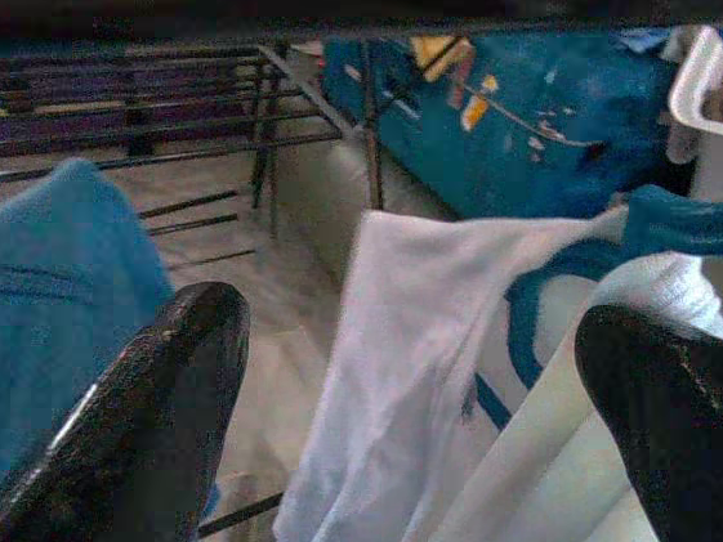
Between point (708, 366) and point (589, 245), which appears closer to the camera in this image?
point (708, 366)

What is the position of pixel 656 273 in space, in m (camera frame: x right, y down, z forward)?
(0.054, 0.000, 0.094)

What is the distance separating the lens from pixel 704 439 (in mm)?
64

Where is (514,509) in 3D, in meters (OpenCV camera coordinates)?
(0.034, 0.053, 0.114)

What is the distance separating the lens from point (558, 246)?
132mm

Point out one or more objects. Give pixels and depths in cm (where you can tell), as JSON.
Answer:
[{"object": "blue hanger", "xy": [690, 219]}, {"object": "blue bag", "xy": [525, 117], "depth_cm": 56.6}]

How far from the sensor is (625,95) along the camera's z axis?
1.739 ft

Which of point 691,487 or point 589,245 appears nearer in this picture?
point 691,487

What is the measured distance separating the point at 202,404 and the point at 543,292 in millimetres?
99

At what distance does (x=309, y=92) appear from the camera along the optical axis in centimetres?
76.8

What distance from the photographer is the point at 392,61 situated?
2.356ft

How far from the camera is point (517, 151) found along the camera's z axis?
22.94 inches

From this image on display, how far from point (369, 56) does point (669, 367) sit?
710 millimetres

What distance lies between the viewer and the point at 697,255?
93 mm

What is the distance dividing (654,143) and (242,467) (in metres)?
0.77

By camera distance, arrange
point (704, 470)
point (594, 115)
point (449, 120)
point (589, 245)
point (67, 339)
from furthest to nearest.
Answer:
point (449, 120) > point (594, 115) > point (67, 339) > point (589, 245) > point (704, 470)

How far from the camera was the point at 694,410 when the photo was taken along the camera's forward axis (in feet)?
0.22
